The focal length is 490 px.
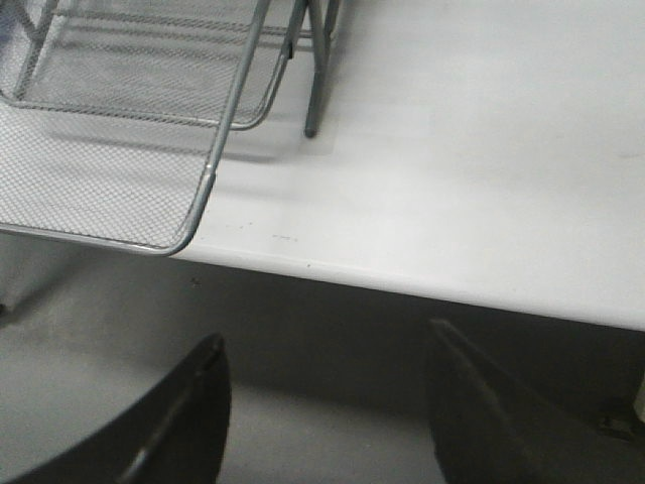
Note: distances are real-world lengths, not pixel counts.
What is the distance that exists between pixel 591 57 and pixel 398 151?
0.179 meters

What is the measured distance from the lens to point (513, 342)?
104.1 centimetres

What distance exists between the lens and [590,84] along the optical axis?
0.405m

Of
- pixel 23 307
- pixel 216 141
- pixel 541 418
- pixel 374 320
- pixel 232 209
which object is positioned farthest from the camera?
pixel 23 307

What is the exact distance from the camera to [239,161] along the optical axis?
41.9cm

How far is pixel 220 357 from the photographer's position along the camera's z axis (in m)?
0.101

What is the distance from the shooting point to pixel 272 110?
1.425 feet

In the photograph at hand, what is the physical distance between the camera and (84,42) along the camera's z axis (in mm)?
485

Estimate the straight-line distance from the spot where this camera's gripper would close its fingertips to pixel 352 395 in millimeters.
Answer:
1020

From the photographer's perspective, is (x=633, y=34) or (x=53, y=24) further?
(x=53, y=24)

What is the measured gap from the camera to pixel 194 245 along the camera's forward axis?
0.397 metres

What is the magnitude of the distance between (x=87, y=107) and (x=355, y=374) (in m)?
0.823

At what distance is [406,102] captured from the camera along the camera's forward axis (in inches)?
16.57

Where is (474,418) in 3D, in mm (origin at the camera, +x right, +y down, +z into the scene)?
(25, 31, 81)

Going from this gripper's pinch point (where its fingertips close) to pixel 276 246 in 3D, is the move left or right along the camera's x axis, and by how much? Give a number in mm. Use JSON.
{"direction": "left", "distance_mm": 36}

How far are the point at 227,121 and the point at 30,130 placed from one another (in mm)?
281

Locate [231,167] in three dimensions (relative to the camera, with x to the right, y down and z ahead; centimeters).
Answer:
(-7.4, -5.3, 41.8)

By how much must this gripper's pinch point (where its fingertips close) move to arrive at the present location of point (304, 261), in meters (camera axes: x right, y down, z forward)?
(-0.014, -0.008, 0.263)

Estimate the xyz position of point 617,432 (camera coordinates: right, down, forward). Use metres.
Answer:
(0.559, 0.378, 0.938)

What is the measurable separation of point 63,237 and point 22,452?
1075 mm

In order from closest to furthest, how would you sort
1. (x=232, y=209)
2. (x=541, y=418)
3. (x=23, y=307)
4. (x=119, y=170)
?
(x=541, y=418) < (x=232, y=209) < (x=119, y=170) < (x=23, y=307)

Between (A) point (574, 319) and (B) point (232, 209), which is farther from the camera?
(B) point (232, 209)

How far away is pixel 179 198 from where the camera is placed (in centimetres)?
41.4

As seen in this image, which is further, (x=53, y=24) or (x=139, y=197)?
(x=53, y=24)

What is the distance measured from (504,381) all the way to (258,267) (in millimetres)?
312

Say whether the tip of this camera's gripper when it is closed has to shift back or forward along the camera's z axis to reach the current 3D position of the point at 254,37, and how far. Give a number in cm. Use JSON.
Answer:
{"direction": "forward", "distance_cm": 19.3}

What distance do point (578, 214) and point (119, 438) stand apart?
36.7cm
